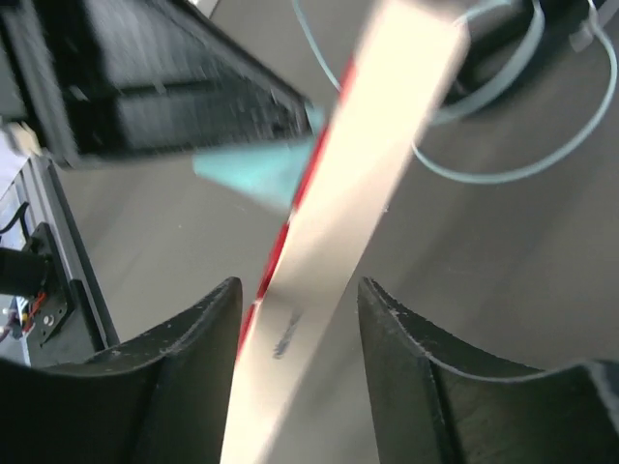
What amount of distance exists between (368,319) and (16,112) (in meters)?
0.14

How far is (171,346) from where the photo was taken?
0.268ft

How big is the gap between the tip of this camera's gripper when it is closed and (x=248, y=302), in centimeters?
20.0

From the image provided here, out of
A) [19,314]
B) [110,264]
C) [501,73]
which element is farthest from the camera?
[19,314]

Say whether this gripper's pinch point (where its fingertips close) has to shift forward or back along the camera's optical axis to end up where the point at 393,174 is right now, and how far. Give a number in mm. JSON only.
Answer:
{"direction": "back", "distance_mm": 19}

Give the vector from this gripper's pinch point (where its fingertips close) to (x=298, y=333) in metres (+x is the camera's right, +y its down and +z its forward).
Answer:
(-0.001, 0.019, 0.002)

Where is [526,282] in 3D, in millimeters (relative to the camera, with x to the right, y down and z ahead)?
(132, 29, 228)

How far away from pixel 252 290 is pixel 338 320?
9.1cm

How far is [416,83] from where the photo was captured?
11.8 cm

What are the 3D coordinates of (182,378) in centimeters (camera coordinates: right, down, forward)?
(-2.6, 3.0, 7.8)

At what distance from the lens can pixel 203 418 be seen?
9.4 cm

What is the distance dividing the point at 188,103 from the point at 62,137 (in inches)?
1.68

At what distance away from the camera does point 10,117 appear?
125 millimetres

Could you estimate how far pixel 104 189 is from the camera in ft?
1.75

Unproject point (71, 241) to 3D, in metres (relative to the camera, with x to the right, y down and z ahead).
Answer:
(-0.346, 0.009, 0.546)

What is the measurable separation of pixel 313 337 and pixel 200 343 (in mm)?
69

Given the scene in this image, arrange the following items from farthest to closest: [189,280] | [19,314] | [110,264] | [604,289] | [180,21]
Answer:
[19,314] > [110,264] > [189,280] > [604,289] > [180,21]

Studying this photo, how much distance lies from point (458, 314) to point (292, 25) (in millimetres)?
343

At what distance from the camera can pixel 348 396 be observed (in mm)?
267

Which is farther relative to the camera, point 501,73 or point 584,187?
point 501,73

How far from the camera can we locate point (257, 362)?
154 millimetres

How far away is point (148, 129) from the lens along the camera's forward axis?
13.6 centimetres

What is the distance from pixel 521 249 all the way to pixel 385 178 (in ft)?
0.49

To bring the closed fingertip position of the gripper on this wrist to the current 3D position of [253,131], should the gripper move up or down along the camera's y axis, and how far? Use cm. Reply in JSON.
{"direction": "up", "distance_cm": 5.7}

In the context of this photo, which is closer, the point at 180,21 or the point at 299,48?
the point at 180,21

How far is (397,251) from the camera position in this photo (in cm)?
27.7

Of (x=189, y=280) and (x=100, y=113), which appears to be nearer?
(x=100, y=113)
